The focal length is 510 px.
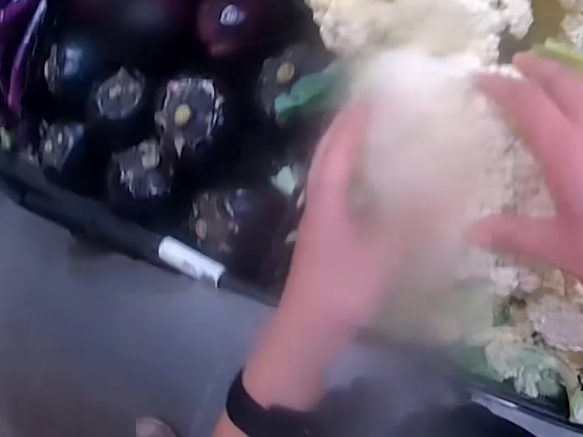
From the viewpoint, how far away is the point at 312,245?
30.2cm

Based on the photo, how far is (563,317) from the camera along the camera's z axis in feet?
1.083

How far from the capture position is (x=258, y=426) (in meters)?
0.284

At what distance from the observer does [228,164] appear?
52.4 cm

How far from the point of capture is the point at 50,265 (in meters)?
1.255

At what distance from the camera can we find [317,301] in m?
0.293

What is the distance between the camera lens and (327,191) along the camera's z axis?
304 millimetres

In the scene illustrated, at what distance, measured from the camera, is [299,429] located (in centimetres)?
28.8

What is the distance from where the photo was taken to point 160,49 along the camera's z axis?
0.506 m
